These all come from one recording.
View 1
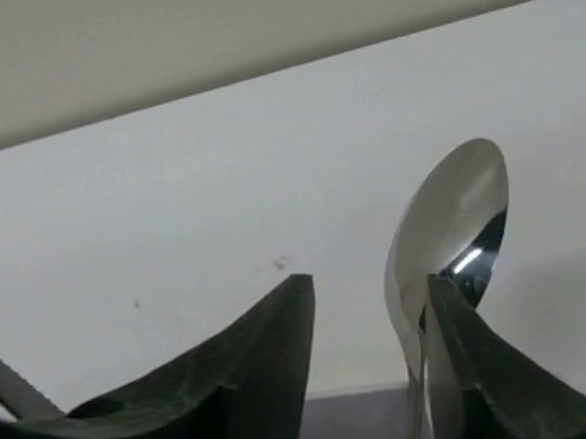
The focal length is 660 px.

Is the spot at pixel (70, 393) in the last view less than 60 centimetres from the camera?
yes

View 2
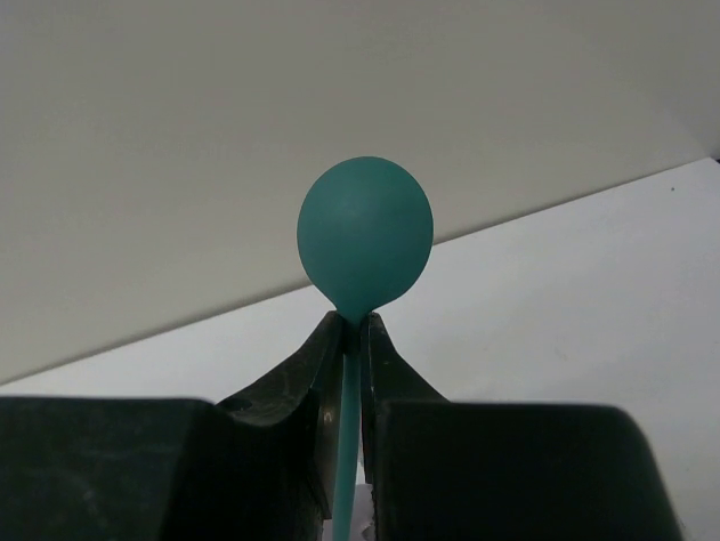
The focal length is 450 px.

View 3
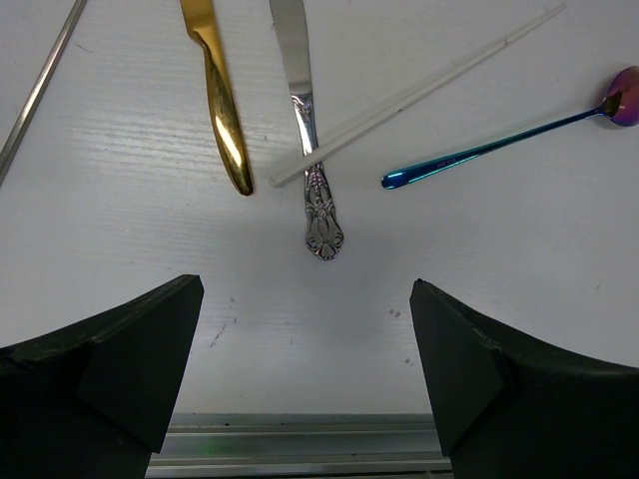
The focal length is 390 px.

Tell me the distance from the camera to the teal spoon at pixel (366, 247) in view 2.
approx. 13.3 centimetres

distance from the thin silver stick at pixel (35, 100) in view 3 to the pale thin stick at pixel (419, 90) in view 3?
approx. 24.3 centimetres

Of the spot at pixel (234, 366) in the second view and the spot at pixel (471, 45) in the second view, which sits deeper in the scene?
the spot at pixel (234, 366) in the second view

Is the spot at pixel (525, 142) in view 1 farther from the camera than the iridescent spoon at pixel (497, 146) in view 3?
yes

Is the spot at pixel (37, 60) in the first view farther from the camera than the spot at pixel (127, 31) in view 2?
yes

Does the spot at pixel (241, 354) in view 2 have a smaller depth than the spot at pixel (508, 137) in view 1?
no

